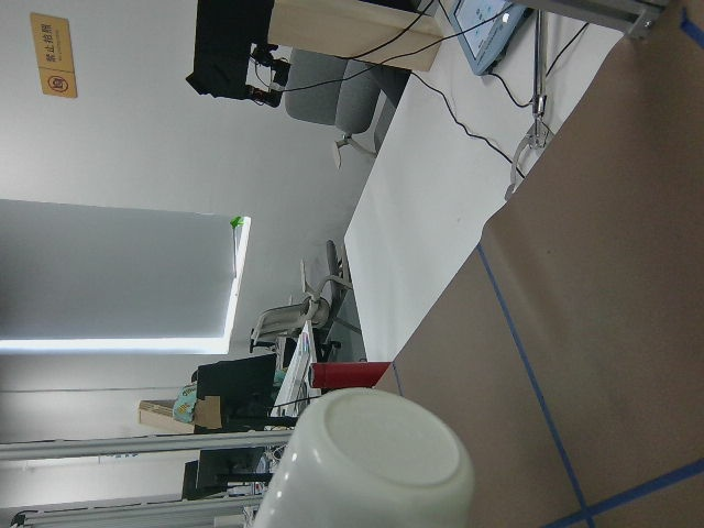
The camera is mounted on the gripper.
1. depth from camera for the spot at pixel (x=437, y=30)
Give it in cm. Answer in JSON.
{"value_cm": 117.4}
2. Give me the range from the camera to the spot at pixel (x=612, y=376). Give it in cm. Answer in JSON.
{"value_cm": 55.3}
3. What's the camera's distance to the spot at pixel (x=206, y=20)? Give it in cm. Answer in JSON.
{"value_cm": 106.3}
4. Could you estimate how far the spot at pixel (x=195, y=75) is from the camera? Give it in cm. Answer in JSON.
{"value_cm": 116.4}
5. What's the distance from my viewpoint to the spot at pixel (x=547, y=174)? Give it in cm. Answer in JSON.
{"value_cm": 66.4}
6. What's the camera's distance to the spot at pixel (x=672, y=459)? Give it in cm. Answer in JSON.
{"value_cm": 48.1}
